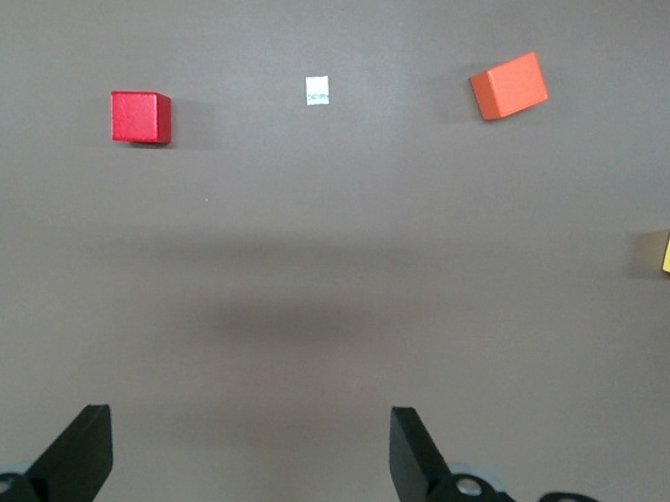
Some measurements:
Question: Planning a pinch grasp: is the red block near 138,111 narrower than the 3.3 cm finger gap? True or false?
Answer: False.

